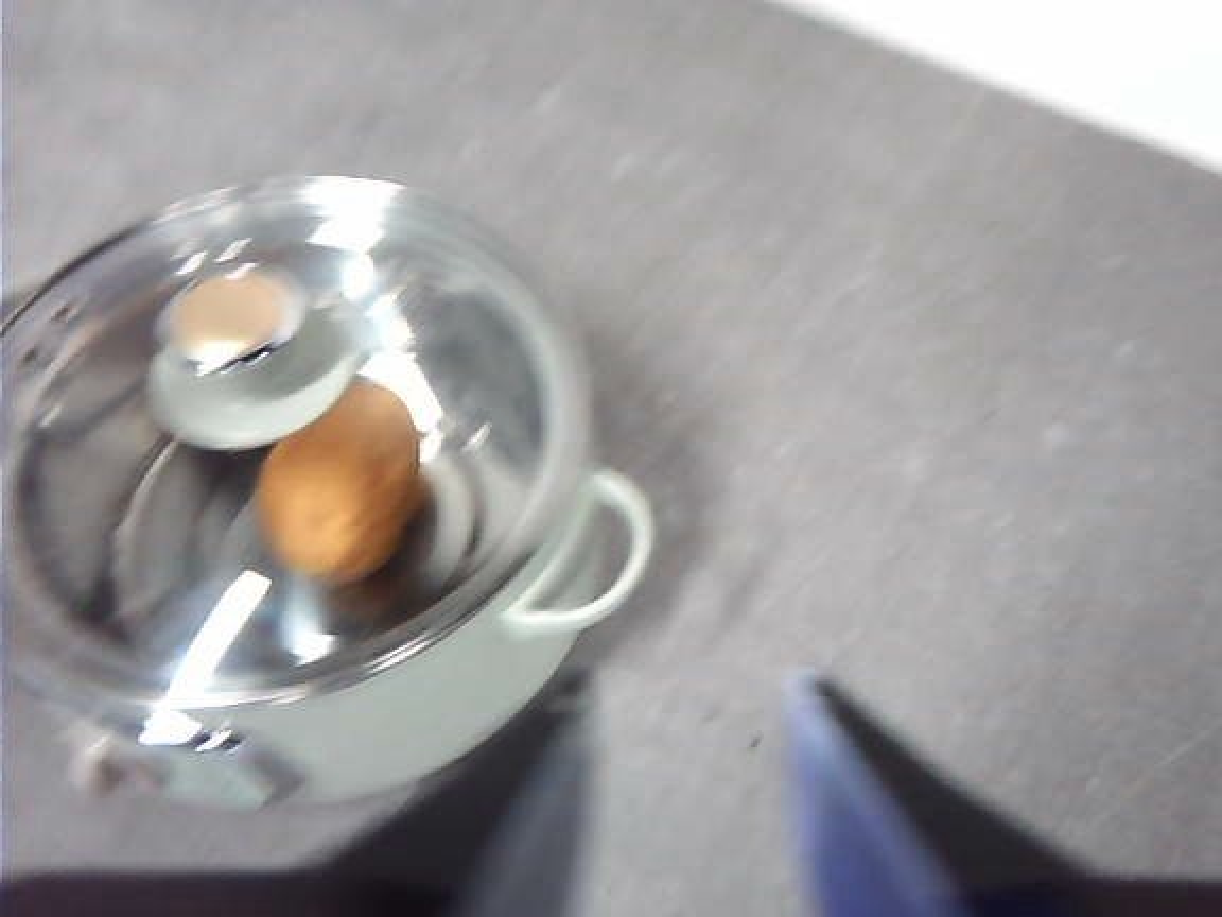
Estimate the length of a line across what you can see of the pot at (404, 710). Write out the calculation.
Physical size ≈ 27.3 cm
Opposite edges: (307, 176), (348, 798)
Size in pixels = √((348 − 307)² + (798 − 176)²) = 623 px
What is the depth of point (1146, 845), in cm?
44.1
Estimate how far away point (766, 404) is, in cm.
55.8
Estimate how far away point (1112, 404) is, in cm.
56.7
